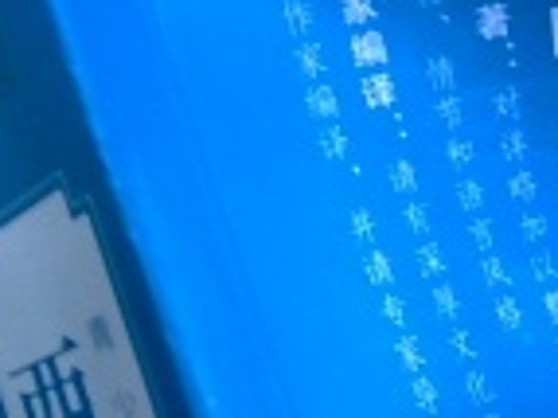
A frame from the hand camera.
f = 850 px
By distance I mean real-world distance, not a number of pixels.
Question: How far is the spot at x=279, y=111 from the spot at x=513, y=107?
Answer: Estimated: 21 mm.

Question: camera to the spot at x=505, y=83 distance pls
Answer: 72 mm, roughly.

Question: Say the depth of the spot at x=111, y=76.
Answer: It's roughly 63 mm from the lens.

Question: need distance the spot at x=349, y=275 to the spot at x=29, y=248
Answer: The distance is about 26 mm.

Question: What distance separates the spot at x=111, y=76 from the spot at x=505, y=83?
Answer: I get 33 mm.

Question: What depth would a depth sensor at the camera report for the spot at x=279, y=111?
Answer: Looks like 68 mm.

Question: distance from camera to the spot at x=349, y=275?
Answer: Close to 71 mm.

